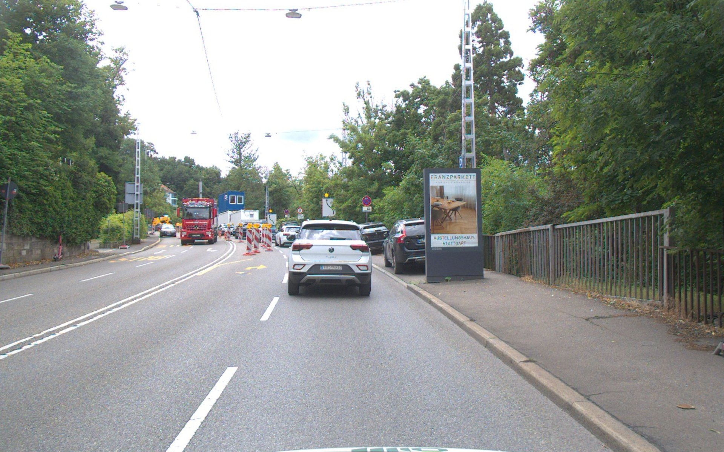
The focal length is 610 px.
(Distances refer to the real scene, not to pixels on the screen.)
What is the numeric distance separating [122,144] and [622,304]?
67.1 m

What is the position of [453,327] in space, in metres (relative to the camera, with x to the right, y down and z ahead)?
(1.27, 1.49, 9.05)

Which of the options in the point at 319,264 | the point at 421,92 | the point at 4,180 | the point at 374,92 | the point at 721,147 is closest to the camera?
the point at 721,147

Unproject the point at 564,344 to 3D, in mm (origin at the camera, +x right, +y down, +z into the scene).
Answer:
(2284, 1356, 7084)

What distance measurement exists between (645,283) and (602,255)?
1.58 m

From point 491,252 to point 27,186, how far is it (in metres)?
17.6

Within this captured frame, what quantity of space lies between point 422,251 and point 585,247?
6270 millimetres

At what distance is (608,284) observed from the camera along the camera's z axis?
424 inches

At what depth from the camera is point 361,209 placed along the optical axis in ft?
142

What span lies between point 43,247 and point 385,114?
32630 millimetres

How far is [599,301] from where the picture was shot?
9926 millimetres

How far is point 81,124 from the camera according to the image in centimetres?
2784

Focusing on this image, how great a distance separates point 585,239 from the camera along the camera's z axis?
11.6 meters

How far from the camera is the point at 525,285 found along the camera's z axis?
41.7 ft

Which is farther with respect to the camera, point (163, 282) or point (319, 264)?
point (163, 282)

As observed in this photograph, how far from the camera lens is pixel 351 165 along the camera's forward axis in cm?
5321

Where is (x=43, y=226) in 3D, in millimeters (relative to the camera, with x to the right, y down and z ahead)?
(-13364, 154, 25054)

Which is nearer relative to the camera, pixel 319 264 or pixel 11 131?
pixel 319 264

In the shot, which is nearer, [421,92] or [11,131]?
[11,131]

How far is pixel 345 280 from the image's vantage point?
39.5 ft

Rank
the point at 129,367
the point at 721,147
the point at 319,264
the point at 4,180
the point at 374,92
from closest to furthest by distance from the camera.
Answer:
the point at 129,367 < the point at 721,147 < the point at 319,264 < the point at 4,180 < the point at 374,92

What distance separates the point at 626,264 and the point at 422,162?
76.5 feet

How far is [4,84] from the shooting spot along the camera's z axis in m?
20.2
